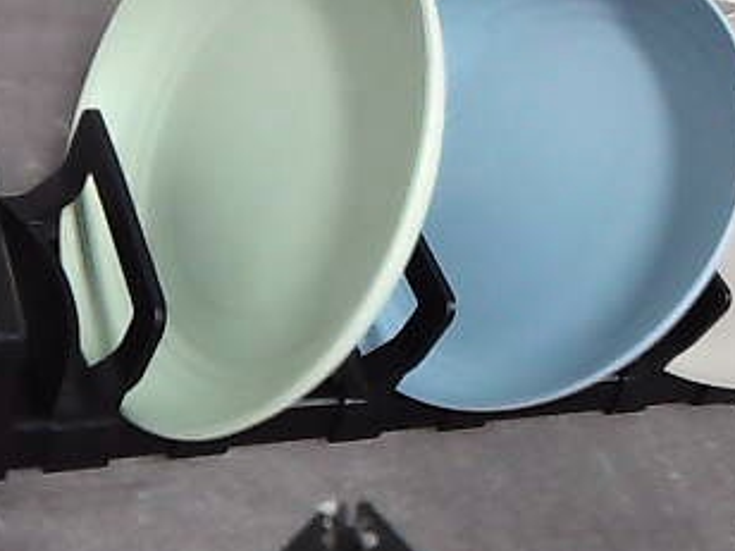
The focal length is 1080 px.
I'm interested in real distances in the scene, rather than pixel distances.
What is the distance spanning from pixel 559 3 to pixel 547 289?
13.0cm

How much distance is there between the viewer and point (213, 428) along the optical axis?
349 millimetres

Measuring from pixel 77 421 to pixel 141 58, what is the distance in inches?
6.22

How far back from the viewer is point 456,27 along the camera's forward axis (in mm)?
499

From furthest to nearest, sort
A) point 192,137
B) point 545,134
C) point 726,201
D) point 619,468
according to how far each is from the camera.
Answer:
point 619,468, point 545,134, point 192,137, point 726,201

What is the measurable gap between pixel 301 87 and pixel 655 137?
0.470 ft

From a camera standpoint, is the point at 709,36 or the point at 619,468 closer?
the point at 709,36

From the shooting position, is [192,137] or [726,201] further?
[192,137]

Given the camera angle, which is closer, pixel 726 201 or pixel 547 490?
pixel 726 201

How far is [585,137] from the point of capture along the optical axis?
1.510 feet

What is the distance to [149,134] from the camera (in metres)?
0.45

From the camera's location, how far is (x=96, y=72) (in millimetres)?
450

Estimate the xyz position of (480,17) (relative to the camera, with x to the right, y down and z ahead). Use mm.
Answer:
(51, -116, 495)

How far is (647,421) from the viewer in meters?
0.54

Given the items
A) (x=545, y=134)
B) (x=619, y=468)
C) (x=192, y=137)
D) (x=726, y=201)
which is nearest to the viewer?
(x=726, y=201)

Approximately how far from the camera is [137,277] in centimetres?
37.1

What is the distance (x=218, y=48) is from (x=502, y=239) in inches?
5.67

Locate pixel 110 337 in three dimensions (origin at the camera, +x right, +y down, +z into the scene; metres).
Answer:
(-0.098, 0.024, 0.410)

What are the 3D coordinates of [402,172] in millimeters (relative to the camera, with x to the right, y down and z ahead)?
(10, -31, 328)

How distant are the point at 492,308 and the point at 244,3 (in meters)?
0.16

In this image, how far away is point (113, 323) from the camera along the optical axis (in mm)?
416

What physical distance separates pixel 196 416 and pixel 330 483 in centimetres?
9.1

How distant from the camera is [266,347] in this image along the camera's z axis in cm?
36.8
